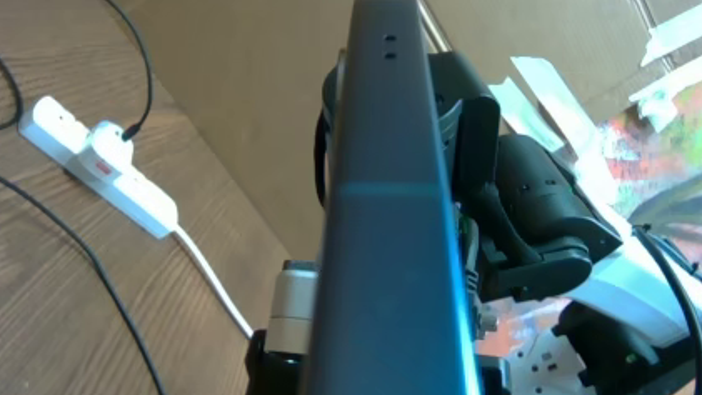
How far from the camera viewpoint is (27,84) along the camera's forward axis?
0.607 meters

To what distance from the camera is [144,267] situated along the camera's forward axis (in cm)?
61.4

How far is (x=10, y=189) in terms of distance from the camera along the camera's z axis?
50.1 cm

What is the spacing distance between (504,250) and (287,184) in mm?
760

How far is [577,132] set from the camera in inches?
37.25

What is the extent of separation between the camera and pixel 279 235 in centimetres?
103.5

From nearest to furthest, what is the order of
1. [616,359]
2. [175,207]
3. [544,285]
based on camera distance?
1. [544,285]
2. [616,359]
3. [175,207]

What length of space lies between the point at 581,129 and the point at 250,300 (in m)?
0.629

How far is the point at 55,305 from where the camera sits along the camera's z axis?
1.548ft

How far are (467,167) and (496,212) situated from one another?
35 millimetres

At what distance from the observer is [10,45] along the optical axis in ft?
2.029

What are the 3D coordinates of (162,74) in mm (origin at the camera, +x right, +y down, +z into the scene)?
(-327, -214, 945)

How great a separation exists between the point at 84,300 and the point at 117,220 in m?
0.134

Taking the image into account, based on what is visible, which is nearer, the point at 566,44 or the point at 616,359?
the point at 616,359

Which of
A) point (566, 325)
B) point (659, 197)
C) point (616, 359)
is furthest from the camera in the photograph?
point (659, 197)

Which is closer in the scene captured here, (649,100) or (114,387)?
(114,387)

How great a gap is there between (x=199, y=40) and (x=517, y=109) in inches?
21.85

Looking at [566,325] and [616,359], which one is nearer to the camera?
[616,359]

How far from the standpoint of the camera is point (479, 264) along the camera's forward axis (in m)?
0.269

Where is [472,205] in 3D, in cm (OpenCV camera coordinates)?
(5.8, 0.4, 26.0)

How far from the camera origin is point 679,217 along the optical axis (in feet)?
3.272

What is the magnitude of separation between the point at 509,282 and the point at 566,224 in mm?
39

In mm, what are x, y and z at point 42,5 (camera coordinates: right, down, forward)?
(-414, -257, 729)
